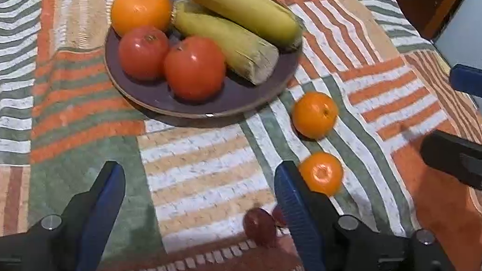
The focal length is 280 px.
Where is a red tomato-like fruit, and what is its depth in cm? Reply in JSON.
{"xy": [145, 46], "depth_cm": 22.7}
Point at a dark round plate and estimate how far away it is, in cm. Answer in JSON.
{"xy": [237, 97], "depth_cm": 23.6}
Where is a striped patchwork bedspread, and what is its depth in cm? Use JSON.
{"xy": [9, 117], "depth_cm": 23.3}
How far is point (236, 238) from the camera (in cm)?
17.3
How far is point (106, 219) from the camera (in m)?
0.090
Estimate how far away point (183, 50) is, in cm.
21.6
